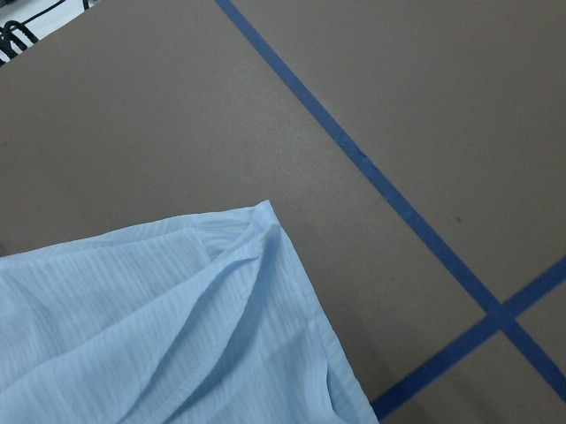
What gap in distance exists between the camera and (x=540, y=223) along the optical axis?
243 mm

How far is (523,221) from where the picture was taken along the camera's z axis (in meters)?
0.245

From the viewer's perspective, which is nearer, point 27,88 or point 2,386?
point 2,386

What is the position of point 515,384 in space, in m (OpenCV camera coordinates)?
(0.123, 0.093, 0.217)

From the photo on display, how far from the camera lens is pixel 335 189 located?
272mm

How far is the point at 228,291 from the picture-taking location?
25.6 cm

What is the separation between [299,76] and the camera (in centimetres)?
30.8

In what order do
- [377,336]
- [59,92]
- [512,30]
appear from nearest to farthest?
[377,336], [512,30], [59,92]

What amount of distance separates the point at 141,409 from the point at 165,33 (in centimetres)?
28.9

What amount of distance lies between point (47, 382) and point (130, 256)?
9.3 centimetres

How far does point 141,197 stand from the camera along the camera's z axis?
29.7 centimetres

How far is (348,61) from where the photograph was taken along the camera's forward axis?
0.999 ft

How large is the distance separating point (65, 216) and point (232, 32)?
195 mm

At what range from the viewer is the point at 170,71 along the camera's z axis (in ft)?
1.085

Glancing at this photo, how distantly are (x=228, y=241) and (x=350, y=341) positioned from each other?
0.099 meters

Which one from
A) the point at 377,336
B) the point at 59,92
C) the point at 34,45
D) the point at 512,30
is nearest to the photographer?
the point at 377,336

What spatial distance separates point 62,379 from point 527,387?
274mm

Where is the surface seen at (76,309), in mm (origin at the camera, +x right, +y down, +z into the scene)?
(-140, 67, 275)

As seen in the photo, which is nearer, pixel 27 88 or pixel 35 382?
pixel 35 382

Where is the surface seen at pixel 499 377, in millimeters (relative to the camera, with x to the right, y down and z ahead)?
(116, 90, 220)

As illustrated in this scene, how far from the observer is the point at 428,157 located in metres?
0.269

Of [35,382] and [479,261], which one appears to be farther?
[35,382]
